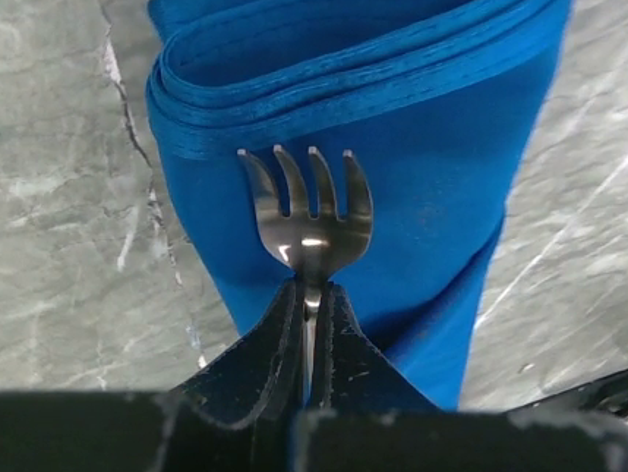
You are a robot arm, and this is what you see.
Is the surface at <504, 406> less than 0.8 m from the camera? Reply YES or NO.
YES.

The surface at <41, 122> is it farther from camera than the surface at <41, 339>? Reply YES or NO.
NO.

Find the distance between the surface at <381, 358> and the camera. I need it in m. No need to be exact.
0.09

